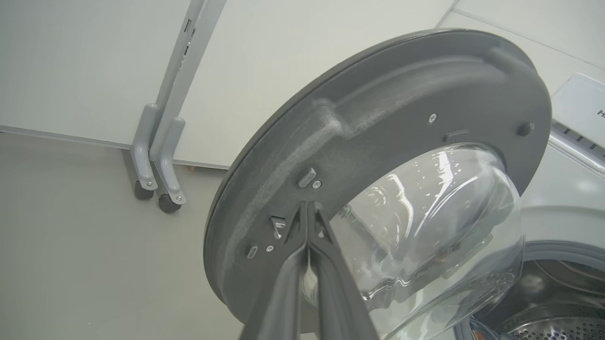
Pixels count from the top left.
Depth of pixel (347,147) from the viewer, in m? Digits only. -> 0.135
